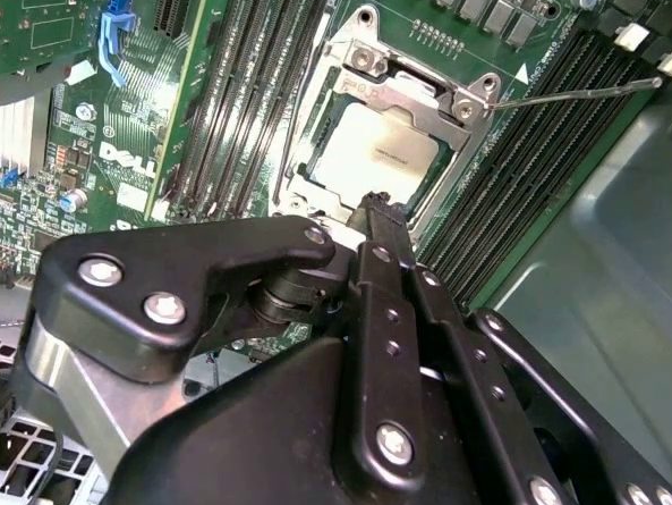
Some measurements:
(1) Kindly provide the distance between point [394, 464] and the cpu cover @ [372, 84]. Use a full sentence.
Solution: Between point [394, 464] and the cpu cover @ [372, 84], the distance is 14.6 cm.
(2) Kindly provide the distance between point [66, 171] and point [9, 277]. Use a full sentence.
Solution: Between point [66, 171] and point [9, 277], the distance is 7.8 cm.
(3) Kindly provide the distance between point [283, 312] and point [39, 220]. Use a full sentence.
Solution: Between point [283, 312] and point [39, 220], the distance is 17.8 cm.
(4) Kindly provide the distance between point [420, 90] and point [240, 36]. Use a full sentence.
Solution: Between point [420, 90] and point [240, 36], the distance is 7.2 cm.
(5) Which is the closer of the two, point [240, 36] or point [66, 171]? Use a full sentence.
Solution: Out of point [240, 36] and point [66, 171], closest to the camera is point [240, 36].
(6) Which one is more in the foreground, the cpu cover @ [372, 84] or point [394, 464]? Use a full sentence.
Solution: Looking at the cpu cover @ [372, 84] and point [394, 464], the camera sits closer to point [394, 464].
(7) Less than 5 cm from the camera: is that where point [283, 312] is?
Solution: No
